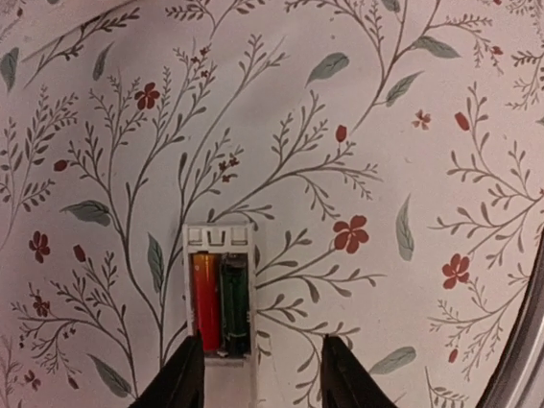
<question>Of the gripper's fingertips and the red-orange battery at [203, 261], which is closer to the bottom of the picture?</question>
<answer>the gripper's fingertips</answer>
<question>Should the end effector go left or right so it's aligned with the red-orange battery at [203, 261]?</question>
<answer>left</answer>
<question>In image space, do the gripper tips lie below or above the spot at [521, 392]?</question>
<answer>above</answer>
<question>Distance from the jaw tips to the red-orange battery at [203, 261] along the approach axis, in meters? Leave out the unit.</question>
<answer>0.040</answer>
